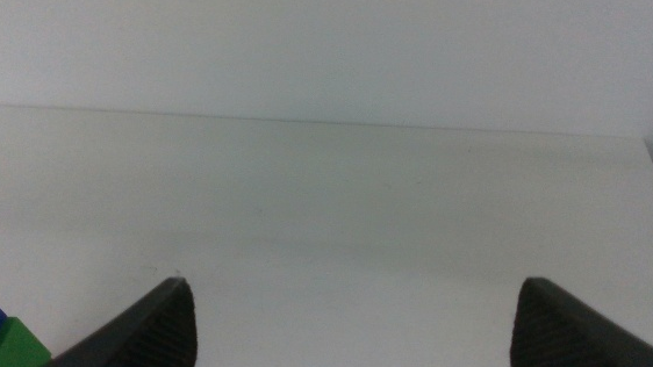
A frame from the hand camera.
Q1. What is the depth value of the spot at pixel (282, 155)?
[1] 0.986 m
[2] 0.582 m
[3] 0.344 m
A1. 2

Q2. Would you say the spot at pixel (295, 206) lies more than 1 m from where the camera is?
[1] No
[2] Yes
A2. 1

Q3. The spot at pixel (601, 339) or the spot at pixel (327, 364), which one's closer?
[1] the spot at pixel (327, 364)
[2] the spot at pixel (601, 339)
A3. 2

